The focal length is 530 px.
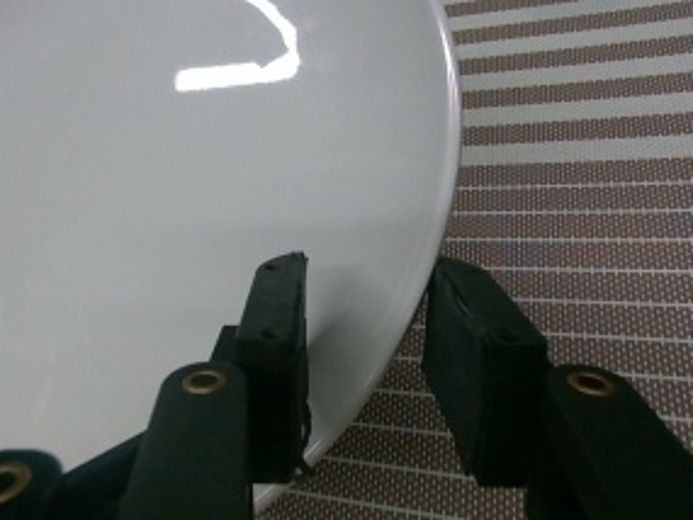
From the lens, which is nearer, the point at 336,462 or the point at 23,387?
the point at 23,387

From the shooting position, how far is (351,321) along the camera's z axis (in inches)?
3.75

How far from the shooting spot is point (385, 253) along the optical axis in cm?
10.2

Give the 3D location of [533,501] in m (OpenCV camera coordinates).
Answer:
(0.026, 0.034, 0.076)

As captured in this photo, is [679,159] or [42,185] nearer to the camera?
[42,185]

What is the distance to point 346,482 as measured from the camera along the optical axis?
7.02 inches

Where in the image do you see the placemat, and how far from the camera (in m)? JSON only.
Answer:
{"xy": [660, 190], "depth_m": 0.202}

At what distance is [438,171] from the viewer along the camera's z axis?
98 millimetres

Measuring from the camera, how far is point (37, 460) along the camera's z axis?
0.058m

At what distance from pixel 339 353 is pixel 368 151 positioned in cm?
4.9

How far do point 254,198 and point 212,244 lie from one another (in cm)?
1.7

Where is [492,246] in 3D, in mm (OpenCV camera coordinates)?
(56, -5, 208)

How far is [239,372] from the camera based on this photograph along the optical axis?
69mm

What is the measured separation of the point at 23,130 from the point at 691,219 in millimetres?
236

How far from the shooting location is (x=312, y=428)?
84mm

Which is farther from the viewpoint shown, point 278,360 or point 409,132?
point 409,132

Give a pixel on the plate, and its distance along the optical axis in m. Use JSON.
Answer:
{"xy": [110, 190], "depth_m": 0.161}

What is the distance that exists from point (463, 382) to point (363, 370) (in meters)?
0.016

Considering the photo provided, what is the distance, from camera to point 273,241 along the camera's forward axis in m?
0.128
